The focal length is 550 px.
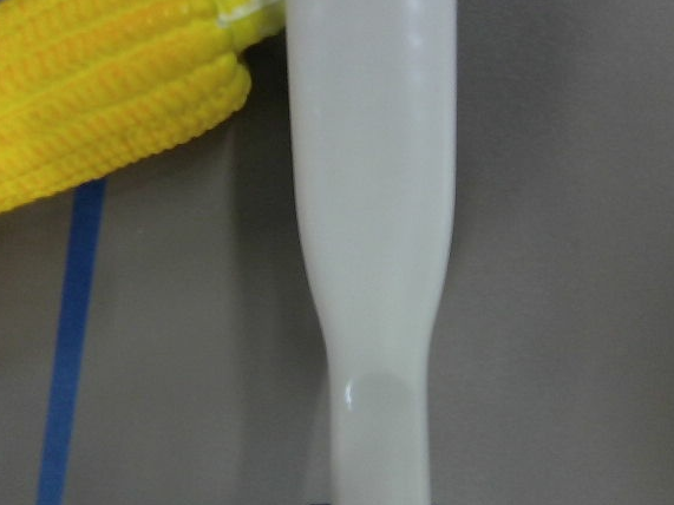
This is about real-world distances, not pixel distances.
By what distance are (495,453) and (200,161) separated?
148 mm

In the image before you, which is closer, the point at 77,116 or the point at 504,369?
the point at 77,116

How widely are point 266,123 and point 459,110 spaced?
63 millimetres

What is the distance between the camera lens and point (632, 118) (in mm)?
175

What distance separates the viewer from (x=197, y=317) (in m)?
0.192

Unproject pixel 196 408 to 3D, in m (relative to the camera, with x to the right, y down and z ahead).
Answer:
(-0.051, 0.057, 0.200)

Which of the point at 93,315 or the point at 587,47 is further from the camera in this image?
the point at 93,315

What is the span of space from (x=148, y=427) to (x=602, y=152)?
7.29 inches

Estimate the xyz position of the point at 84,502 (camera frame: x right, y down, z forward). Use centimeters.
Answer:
(-9.7, 9.6, 20.9)

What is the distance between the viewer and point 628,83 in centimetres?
17.3

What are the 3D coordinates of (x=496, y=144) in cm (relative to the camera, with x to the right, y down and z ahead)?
(5.2, -3.5, 17.7)

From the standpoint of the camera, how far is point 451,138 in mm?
119

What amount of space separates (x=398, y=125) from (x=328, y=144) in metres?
0.015

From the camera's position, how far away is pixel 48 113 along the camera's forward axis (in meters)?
0.144

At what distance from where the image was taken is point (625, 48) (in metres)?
0.170

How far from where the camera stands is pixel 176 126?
151 mm

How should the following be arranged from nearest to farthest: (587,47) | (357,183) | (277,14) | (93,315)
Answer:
(357,183) → (277,14) → (587,47) → (93,315)

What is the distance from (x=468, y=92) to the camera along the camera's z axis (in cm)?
17.4

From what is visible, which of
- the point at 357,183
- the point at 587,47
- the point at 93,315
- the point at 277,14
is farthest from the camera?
the point at 93,315

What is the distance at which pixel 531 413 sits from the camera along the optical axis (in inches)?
7.81

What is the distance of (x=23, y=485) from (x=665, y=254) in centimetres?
24.8

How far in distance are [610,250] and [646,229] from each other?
0.52 inches

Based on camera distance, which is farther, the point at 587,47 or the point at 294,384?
the point at 294,384
